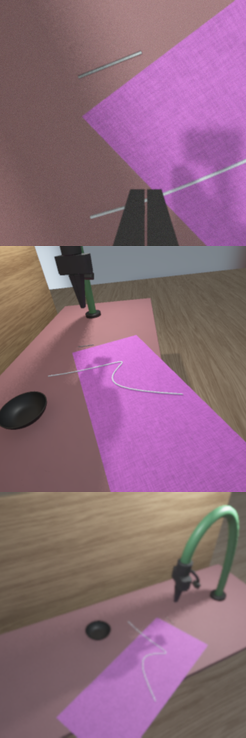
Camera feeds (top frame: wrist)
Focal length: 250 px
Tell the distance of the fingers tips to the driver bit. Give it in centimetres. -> 17.2 cm
